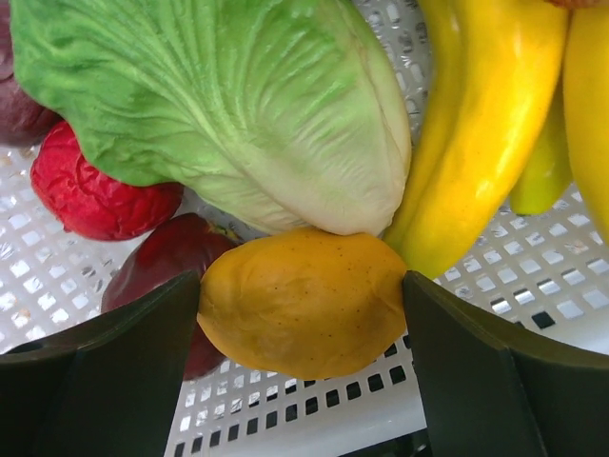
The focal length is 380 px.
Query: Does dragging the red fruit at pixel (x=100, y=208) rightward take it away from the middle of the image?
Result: No
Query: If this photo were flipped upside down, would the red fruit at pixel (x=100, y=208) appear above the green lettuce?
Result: Yes
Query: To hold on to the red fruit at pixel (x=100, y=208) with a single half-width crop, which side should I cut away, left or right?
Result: Right
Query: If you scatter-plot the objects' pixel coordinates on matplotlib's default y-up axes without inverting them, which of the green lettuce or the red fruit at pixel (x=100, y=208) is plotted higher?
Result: The red fruit
